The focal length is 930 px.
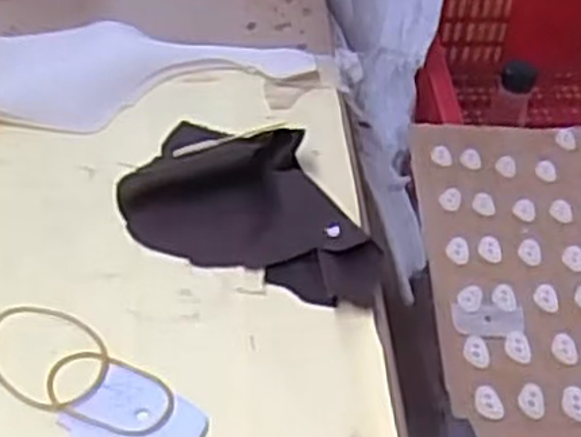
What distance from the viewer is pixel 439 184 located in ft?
2.563

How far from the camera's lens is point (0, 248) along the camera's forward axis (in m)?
0.431

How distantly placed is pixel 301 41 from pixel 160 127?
117 mm

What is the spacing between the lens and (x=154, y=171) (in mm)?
460

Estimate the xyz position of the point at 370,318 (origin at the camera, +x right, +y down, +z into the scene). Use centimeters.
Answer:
(3.6, 4.4, 41.3)

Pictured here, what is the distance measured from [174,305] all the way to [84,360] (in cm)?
4.8

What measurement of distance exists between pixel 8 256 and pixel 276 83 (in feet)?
0.594

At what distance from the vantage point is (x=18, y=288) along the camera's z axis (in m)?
0.416

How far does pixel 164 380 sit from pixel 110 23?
0.246 meters

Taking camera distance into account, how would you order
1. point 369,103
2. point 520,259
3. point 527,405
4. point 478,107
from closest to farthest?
1. point 527,405
2. point 520,259
3. point 369,103
4. point 478,107

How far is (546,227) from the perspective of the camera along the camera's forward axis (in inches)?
29.36

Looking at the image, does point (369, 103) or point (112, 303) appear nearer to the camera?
point (112, 303)

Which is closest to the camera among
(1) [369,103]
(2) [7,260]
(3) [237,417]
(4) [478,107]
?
(3) [237,417]

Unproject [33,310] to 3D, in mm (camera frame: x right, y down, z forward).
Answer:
(-113, 40, 409)

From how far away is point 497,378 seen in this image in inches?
25.35

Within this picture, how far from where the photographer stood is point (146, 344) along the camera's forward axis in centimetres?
40.1

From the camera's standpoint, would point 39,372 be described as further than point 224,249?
No

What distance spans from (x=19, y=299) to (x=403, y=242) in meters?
0.316

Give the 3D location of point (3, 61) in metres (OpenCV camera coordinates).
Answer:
(-0.165, -0.090, 0.528)

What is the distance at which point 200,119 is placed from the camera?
1.651 feet

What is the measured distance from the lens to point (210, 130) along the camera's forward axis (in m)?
0.499

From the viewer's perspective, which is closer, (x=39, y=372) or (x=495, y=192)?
(x=39, y=372)

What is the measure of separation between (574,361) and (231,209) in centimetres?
32.2
